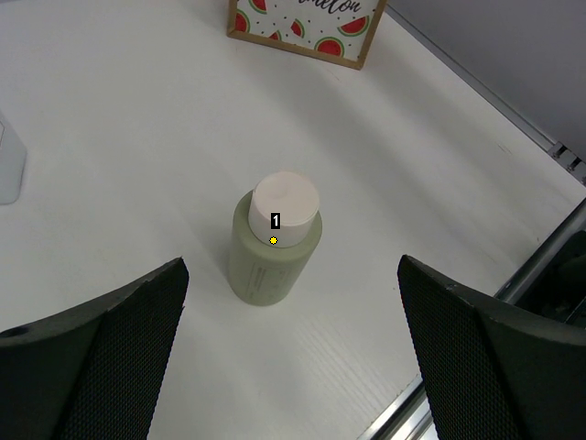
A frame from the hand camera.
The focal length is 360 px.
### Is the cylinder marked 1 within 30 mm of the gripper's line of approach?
no

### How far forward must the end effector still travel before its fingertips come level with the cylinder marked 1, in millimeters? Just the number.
59

